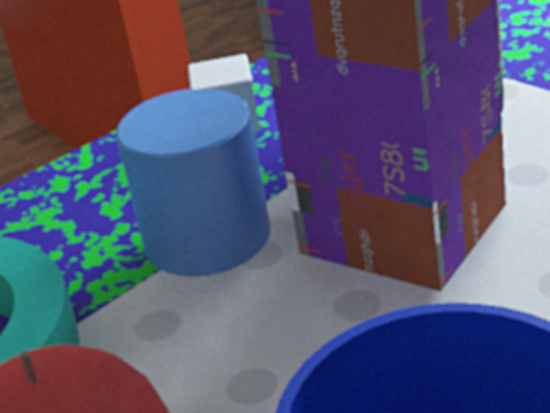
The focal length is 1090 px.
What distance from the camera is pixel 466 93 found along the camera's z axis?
0.398 m

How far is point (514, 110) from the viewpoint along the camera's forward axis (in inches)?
20.44

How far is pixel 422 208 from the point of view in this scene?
0.396 meters

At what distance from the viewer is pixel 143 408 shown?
314 millimetres
